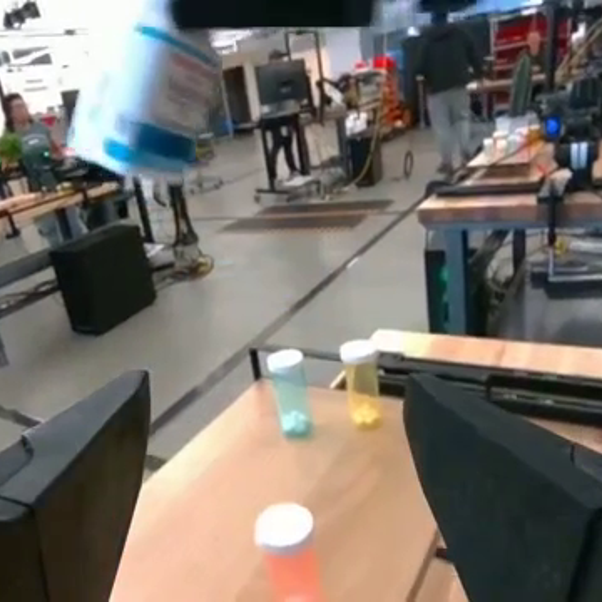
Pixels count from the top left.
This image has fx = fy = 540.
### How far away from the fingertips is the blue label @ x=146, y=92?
Roughly 0.143 m

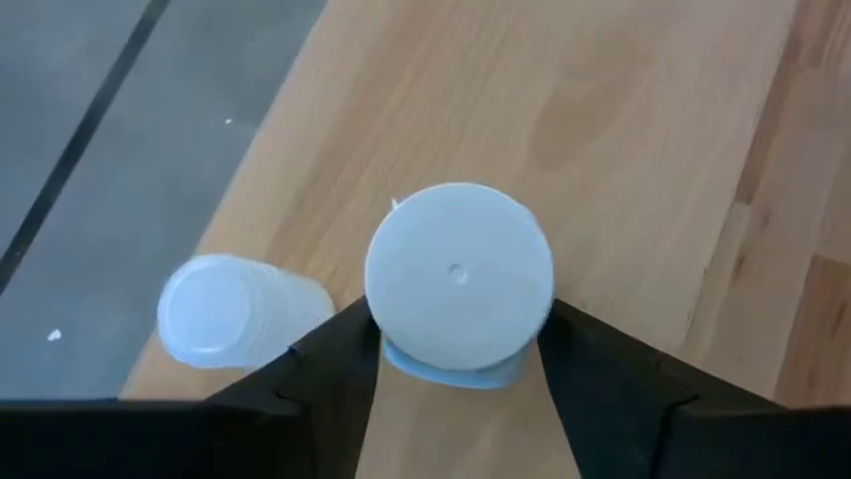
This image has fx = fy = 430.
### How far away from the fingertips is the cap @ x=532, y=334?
Roughly 0.028 m

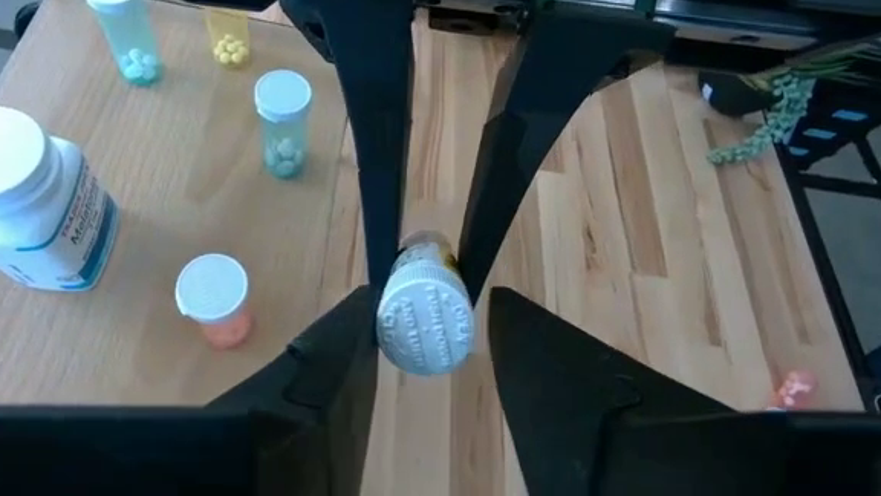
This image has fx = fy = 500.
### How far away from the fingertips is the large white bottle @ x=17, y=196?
Roughly 0.163 m

